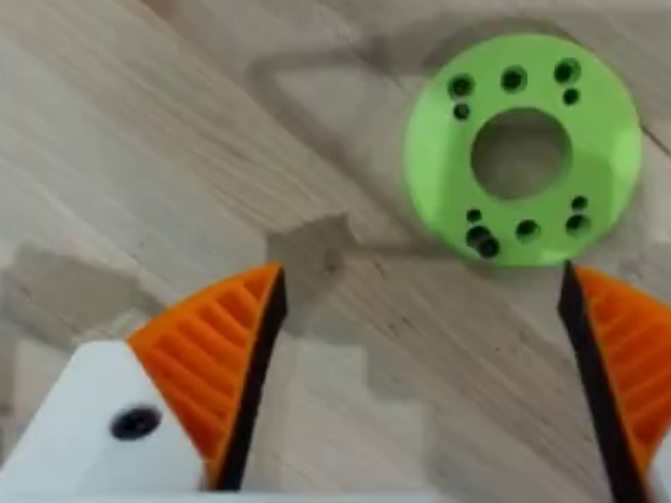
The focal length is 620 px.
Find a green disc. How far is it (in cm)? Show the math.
Position in the image: (519, 71)
Endpoints: (404, 150), (639, 150)
Apparent span = 639 − 404 = 235 px
True span ≈ 8.8 cm
Depth = focal length × true span / apparent span = 620 × 8.8 / 235 = 23.2 cm
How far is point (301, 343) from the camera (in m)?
0.279
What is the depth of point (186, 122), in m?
0.255
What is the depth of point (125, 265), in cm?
27.4
